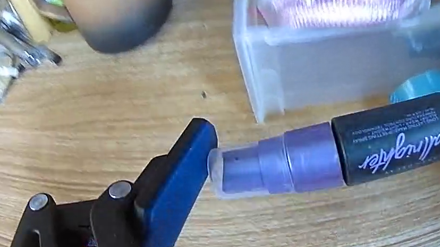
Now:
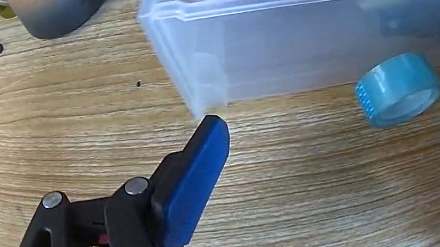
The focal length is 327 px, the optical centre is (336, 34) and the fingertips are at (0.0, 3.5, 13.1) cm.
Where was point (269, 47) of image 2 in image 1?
[321, 65]
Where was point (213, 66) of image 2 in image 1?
[275, 80]
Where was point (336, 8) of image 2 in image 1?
[378, 35]
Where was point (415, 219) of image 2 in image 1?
[438, 203]
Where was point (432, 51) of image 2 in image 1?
out of view
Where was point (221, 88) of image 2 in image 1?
[280, 99]
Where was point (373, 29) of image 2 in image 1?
[404, 51]
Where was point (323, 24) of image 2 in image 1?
[365, 47]
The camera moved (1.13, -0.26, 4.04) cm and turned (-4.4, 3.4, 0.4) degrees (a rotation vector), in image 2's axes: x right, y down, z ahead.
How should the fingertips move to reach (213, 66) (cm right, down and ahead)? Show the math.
In image 1: (275, 80)
Lens distortion: too large to triangulate
Estimated depth ≈ 12.5 cm
Right of the camera ≈ -5.0 cm
Down from the camera ≈ 1.3 cm
Offset = (right, down, depth) − fingertips = (-5.0, 1.3, 12.5) − (0.0, 3.5, 13.1) = (-5.0, -2.2, -0.6) cm
Would closing now pinch that exact spot? no
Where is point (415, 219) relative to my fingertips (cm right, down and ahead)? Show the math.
In image 1: (438, 203)
Lens distortion: noticeable, but triangulation still works here
Corrected for the turn = (438, 203) rotated by (4.4, -3.4, -0.4) degrees = (415, 169)
Parallax in y = 169 − 219 = -50 px
Pixels from centre = 169 − 34 = 135 px
Depth = (focal length × move down − pixels from centre × move ahead) / parallax = (327 × (-0.26) − 135 × 4.04) / (-50) = (-85.02 − 545.4) / (-50) = -630.42 / (-50) = 12.6 cm
Right of the camera ≈ 3.5 cm
Down from the camera ≈ 8.2 cm
Offset = (right, down, depth) − fingertips = (3.5, 8.2, 12.6) − (0.0, 3.5, 13.1) = (3.5, 4.7, -0.5) cm
Would closing now pinch that exact spot? no
